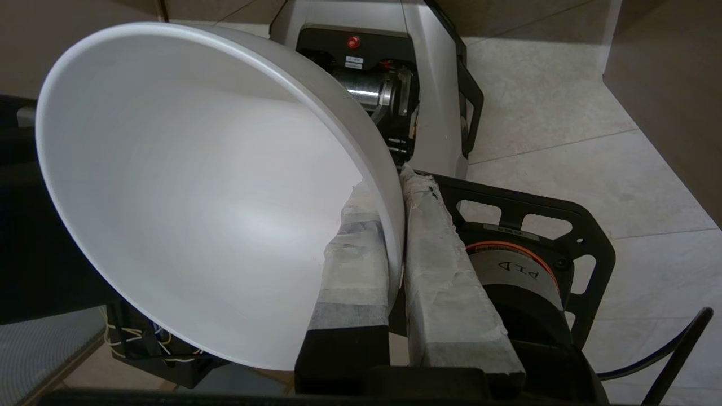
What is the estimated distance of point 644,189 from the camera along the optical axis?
100.3 centimetres

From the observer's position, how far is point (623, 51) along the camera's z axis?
73.8 cm

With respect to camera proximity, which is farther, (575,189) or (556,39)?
(575,189)

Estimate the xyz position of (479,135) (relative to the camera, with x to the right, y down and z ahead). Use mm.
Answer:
(343, -208, 1064)

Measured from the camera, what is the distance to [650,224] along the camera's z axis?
1.048 meters

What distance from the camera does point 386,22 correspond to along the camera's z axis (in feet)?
2.484

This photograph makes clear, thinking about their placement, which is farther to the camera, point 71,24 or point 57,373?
point 57,373

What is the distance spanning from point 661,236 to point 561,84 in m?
0.560

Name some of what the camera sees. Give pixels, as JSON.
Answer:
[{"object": "dish", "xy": [186, 192]}]

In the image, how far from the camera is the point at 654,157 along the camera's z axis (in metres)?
0.951

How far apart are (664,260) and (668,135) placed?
81.4 cm

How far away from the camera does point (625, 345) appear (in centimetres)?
129.3

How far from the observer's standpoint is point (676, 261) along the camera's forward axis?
3.550 ft

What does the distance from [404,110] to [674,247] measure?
0.915 metres

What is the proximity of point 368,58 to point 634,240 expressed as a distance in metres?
0.959

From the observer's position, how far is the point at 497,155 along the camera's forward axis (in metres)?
1.082

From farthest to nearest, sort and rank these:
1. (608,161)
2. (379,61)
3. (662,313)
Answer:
(662,313), (608,161), (379,61)

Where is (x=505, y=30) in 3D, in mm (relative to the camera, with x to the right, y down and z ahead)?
(359, -441, 904)
